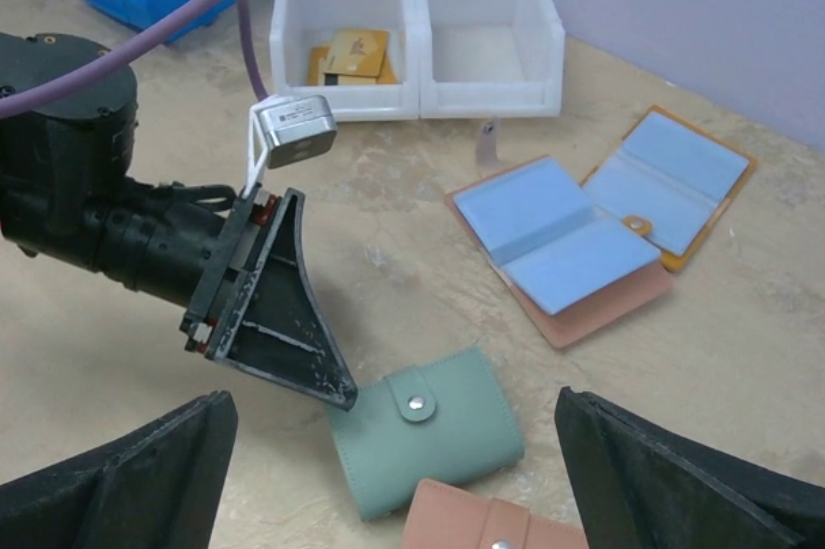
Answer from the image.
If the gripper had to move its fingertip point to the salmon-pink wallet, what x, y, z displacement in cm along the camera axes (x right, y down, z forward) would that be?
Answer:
4.2, 10.8, 16.2
